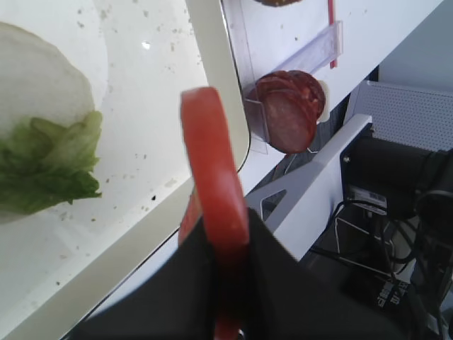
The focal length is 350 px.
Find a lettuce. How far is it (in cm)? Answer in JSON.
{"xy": [47, 159], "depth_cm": 16.5}
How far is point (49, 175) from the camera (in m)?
0.164
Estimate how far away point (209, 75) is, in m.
0.260
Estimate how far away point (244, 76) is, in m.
0.253
